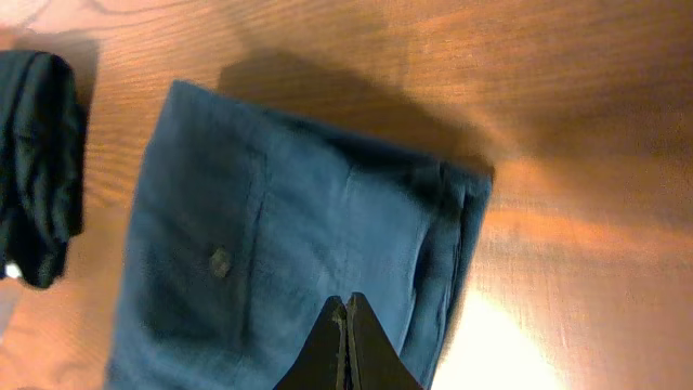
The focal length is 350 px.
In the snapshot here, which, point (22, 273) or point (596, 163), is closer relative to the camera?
point (596, 163)

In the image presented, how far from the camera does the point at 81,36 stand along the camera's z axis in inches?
17.04

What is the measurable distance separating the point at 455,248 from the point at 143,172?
8.95 inches

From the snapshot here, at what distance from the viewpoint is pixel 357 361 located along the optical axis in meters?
0.063

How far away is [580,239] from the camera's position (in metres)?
0.161

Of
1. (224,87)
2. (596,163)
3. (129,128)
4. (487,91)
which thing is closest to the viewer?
(596,163)

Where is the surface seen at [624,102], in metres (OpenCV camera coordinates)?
(0.125, -0.040, 0.154)

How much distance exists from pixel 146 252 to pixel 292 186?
0.125 m

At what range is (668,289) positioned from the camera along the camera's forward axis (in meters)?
0.145

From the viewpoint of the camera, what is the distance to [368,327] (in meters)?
0.074

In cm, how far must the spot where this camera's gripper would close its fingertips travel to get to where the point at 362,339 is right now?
2.7

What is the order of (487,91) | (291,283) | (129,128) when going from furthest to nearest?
(129,128), (291,283), (487,91)

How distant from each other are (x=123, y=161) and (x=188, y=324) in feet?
0.694

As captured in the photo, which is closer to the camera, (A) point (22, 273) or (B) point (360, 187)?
(B) point (360, 187)

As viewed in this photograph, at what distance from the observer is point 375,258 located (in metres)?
0.201

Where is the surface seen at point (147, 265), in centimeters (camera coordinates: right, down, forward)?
(-14.3, 5.3, 25.5)

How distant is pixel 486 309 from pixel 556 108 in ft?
0.346

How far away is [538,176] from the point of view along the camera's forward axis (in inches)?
6.72

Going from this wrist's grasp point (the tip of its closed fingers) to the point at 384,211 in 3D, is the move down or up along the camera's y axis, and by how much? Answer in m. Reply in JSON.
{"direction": "up", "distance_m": 0.025}

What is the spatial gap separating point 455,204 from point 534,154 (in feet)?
0.147

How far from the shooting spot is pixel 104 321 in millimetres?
380

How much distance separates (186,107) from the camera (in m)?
0.251

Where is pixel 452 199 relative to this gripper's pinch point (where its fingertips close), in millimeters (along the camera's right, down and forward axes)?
(57, -32, 90)

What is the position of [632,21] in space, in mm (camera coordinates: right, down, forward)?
(128, -76, 154)

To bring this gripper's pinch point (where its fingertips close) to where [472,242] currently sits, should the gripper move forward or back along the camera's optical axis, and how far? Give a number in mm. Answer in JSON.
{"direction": "forward", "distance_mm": 88}

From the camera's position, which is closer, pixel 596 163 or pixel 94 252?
pixel 596 163

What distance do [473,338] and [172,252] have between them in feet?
0.681
